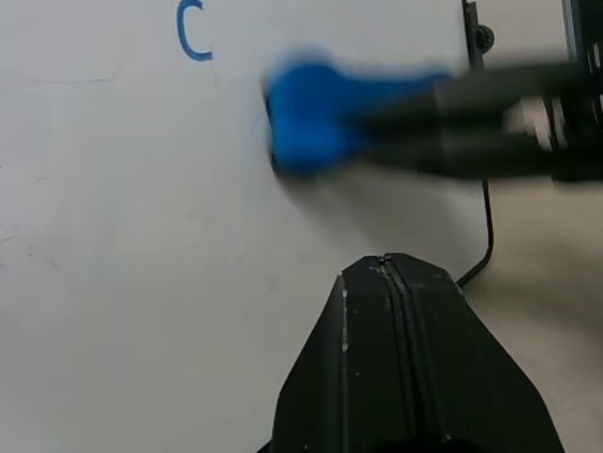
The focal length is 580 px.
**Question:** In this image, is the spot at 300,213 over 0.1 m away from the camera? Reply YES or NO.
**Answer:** YES.

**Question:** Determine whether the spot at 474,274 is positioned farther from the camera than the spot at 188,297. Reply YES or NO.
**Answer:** YES.

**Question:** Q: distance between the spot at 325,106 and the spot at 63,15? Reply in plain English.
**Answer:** The distance from the spot at 325,106 to the spot at 63,15 is 0.072 m.

